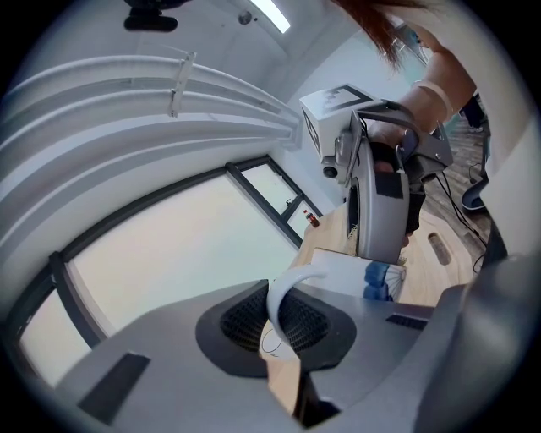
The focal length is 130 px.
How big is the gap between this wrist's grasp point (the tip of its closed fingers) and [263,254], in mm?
1057

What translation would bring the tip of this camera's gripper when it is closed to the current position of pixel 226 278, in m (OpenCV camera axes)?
(-0.324, 0.378, 0.734)

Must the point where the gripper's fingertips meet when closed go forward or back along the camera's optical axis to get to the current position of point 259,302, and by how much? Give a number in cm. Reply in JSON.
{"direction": "back", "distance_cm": 2.4}

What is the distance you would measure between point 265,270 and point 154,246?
856mm

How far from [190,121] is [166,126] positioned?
195 millimetres

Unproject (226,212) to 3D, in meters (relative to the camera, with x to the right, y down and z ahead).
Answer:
(-0.393, -0.052, 1.108)

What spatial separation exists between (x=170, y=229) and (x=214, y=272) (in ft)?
1.430

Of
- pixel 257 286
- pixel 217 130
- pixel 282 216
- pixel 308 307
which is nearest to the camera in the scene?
pixel 308 307

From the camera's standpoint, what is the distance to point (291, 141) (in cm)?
211.6

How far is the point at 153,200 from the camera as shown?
730 millimetres

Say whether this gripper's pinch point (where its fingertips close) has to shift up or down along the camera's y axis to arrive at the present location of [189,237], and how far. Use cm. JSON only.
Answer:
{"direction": "down", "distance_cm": 8.1}

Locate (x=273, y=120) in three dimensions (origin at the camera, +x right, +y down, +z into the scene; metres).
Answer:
(0.045, -1.392, 1.562)

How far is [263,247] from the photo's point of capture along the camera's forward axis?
116.9 cm

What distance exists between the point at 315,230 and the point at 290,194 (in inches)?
41.76

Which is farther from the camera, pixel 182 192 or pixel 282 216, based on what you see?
pixel 282 216

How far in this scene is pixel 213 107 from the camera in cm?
78.0

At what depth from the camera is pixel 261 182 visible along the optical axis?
1605 mm

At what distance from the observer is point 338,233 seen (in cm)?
67.2

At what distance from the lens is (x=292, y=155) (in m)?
1.852

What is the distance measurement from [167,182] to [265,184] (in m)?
1.111

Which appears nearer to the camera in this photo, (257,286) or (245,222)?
(257,286)

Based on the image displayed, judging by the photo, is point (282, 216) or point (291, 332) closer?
point (291, 332)

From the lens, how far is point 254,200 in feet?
4.423

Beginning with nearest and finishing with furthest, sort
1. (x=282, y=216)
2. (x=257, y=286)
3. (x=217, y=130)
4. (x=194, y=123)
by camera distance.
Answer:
1. (x=257, y=286)
2. (x=194, y=123)
3. (x=217, y=130)
4. (x=282, y=216)

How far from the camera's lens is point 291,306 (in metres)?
0.078

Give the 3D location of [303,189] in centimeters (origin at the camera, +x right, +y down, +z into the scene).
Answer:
(55.5, -48.6, 210.7)

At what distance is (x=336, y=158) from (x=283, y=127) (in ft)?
7.462
